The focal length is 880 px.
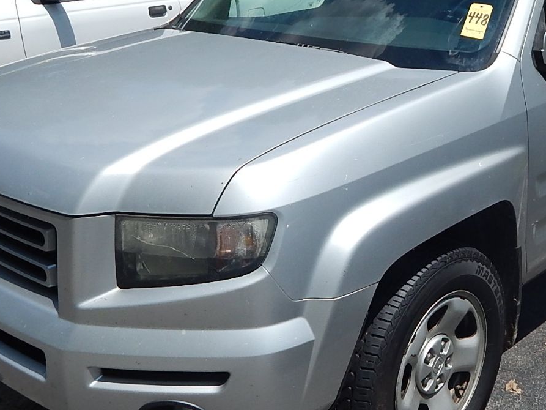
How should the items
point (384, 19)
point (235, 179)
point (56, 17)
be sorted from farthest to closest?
1. point (56, 17)
2. point (384, 19)
3. point (235, 179)

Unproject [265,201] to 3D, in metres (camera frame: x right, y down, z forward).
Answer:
(-0.02, -0.01, 2.38)

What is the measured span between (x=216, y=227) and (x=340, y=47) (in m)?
1.23

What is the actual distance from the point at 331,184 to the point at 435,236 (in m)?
0.52

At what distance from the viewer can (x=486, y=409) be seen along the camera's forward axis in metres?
3.50

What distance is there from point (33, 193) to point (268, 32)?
142 cm

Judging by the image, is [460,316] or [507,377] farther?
[507,377]

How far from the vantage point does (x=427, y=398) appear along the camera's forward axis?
297 cm

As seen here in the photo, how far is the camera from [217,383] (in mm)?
2468

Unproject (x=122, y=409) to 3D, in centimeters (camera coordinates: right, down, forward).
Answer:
(-41, 57, 256)

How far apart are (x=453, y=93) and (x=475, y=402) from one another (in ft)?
3.70

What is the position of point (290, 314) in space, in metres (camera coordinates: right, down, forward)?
(0.05, 0.30, 2.44)

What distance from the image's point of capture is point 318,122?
266cm

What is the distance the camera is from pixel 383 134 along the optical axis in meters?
2.65

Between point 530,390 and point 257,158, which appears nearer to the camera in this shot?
point 257,158

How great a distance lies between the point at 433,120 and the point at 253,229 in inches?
29.9

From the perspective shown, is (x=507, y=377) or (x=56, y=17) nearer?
(x=507, y=377)

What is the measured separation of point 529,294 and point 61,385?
2678 millimetres

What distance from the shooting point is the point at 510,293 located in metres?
3.24

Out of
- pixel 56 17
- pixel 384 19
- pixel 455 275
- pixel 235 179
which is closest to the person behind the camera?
pixel 235 179

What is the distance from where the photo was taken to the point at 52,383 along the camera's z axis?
2611 mm

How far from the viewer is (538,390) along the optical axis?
3602 millimetres

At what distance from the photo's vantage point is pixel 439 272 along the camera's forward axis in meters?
2.78
